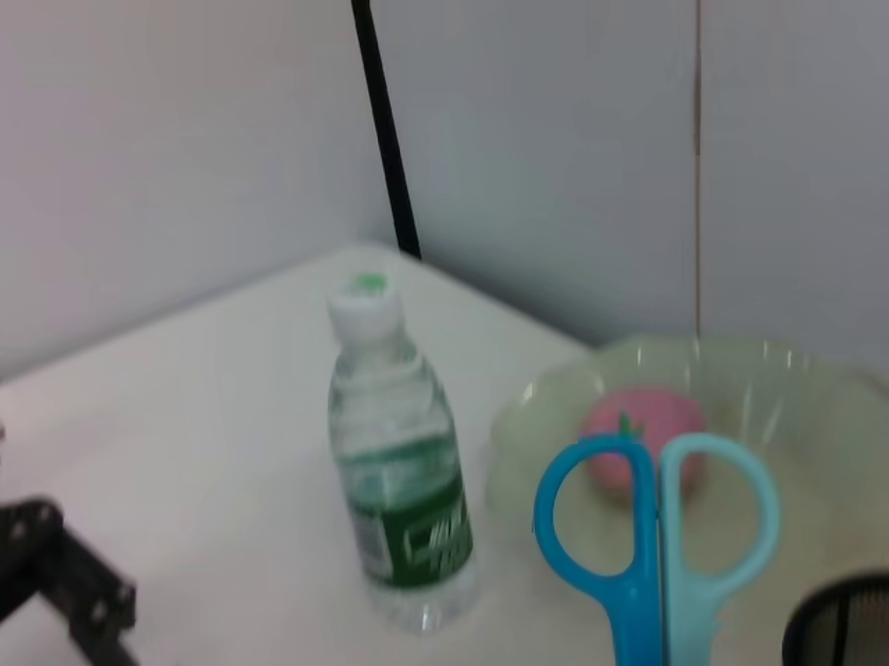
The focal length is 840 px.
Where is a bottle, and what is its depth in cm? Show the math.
Position in the image: (393, 437)
Opposite edges: (338, 468), (455, 438)
Size in pixels = √((455 - 338)² + (468 - 438)²) = 121 px
Real size ≈ 5.7 cm
Depth = focal length · real size / size in pixels = 840 · 5.7 / 121 = 39.6 cm
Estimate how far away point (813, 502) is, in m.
0.460
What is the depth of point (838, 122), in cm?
42.2
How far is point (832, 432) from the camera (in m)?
0.466
